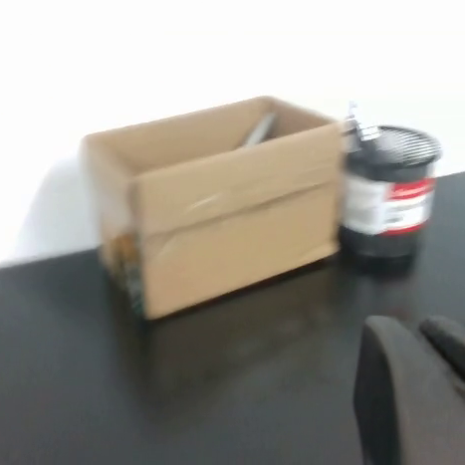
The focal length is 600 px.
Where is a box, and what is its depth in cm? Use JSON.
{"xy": [230, 221], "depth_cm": 48.9}
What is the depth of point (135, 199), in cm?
43.9
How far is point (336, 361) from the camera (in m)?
0.460
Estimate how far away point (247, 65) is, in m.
0.606
